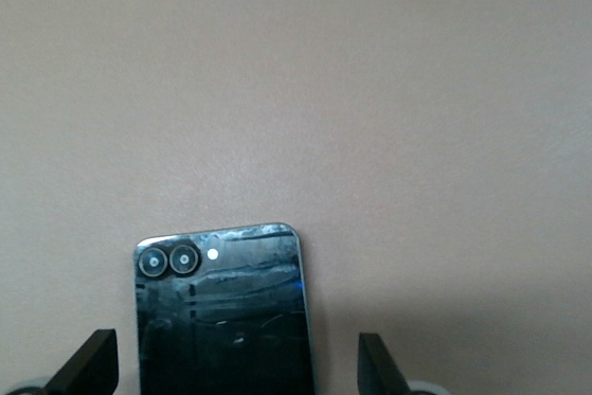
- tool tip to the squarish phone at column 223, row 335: 0.8 centimetres
